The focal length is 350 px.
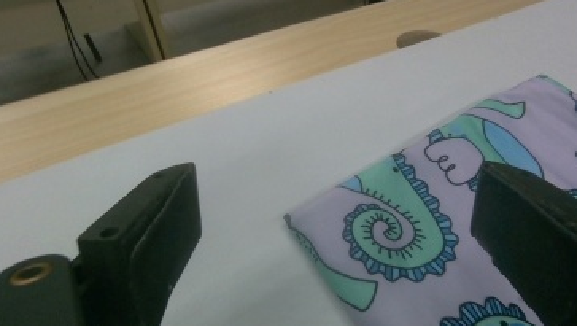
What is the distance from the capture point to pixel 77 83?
134.7 cm

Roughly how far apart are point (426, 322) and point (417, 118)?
0.372 ft

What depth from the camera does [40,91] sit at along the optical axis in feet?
4.313

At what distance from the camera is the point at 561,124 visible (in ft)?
0.502

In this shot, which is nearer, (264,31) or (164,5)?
(164,5)

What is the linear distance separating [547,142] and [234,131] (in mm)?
151

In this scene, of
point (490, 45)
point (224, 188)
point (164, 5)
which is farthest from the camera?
point (164, 5)

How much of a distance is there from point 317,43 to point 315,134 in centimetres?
13.1

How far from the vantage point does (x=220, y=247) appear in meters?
0.141

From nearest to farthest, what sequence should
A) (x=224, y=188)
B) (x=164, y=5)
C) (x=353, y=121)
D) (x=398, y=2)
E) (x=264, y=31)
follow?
1. (x=224, y=188)
2. (x=353, y=121)
3. (x=398, y=2)
4. (x=164, y=5)
5. (x=264, y=31)

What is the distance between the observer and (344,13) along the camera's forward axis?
0.316 metres

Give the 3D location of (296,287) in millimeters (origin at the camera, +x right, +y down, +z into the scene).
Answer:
(3, 46, 129)

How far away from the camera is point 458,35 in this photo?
0.245 m

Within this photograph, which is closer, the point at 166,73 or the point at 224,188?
the point at 224,188

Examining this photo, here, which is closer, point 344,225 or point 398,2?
point 344,225

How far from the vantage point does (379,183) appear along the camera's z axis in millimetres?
146

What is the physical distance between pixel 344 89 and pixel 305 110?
1.18 inches

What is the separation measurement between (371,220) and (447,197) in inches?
1.37

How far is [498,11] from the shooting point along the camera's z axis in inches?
12.41

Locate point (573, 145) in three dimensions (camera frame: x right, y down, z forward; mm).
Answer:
(127, -8, 147)

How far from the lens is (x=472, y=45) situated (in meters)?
0.236

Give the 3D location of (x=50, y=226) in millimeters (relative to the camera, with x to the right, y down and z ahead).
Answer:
(-101, 27, 150)
